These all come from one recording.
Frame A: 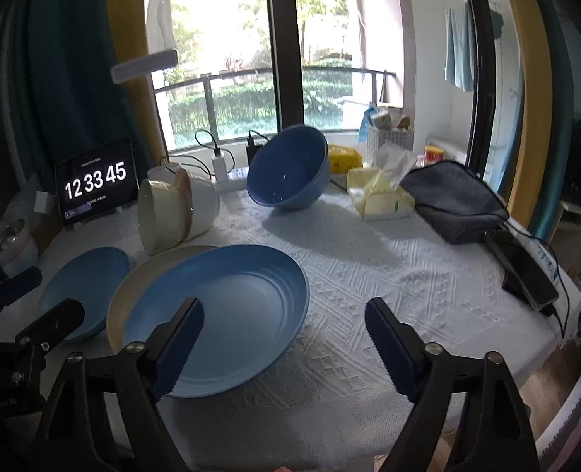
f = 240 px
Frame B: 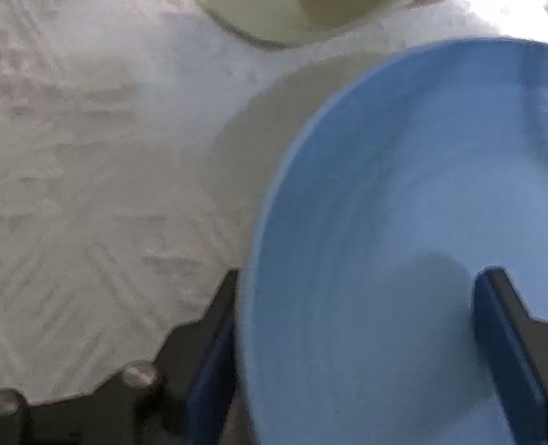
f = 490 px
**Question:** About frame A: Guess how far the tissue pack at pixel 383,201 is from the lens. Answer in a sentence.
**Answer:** In camera coordinates, the tissue pack at pixel 383,201 has a depth of 36.1 centimetres.

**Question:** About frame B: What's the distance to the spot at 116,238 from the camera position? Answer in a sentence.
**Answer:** Looking through the camera, the spot at 116,238 is about 13.9 centimetres away.

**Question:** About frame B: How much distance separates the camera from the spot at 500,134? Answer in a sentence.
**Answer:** The spot at 500,134 is at a depth of 15.0 centimetres.

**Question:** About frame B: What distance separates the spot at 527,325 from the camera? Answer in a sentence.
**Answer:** The spot at 527,325 is at a depth of 9.0 centimetres.

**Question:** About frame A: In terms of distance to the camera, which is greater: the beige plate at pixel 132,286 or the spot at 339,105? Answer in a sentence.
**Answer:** As for the beige plate at pixel 132,286 and the spot at 339,105, the farther away is the spot at 339,105.

